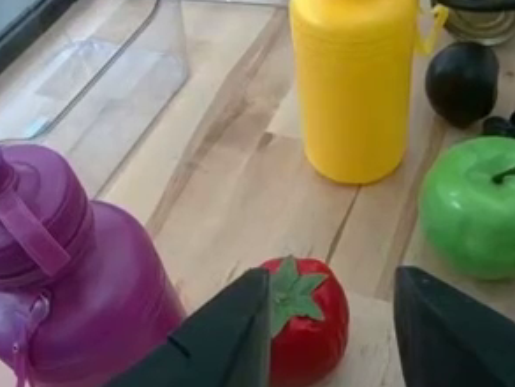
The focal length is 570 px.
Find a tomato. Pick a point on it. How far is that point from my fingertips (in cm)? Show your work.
Where the fingertips would meet: at (337, 287), depth ~ 11.0 cm
Tomato: at (301, 322), depth ~ 27.4 cm
Ahead = object depth - fingertip depth = 27.4 - 11.0 = 16.4 cm
Right of the fingertips ~ -0.2 cm
Down from the fingertips ~ 4.6 cm
Straight-line distance = sqrt(ahead**2 + right**2 + down**2) = sqrt(16.4**2 + (-0.2)**2 + 4.6**2) = 17.0 cm
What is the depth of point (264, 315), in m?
0.09
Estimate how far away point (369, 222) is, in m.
0.38
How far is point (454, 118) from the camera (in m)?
0.42
